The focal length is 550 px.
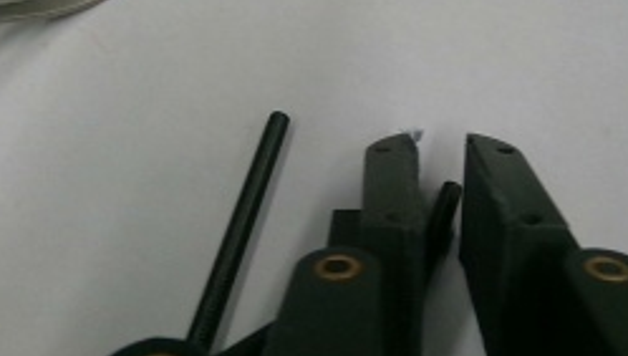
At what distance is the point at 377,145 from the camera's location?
0.099 meters

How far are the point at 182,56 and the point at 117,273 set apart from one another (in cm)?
4.9

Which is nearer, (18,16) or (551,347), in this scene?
(551,347)

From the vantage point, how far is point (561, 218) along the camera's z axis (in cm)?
6.9

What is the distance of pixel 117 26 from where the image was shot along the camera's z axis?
0.130 m

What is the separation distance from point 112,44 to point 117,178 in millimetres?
32

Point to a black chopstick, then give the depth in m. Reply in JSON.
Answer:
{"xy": [442, 205], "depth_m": 0.096}

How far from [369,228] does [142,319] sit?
0.186 feet

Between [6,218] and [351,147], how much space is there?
0.070 meters

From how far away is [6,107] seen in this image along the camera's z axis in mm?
125

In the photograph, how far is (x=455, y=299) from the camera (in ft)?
0.330

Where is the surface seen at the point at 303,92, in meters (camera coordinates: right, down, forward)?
(-0.002, -0.019, 0.122)

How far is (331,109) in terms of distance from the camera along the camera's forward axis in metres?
0.120

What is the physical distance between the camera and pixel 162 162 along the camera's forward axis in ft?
0.389

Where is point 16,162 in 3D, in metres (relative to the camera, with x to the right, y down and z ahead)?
(-0.060, -0.003, 0.121)

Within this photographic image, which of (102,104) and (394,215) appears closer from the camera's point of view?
(394,215)

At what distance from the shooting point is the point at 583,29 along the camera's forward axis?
12.2 centimetres
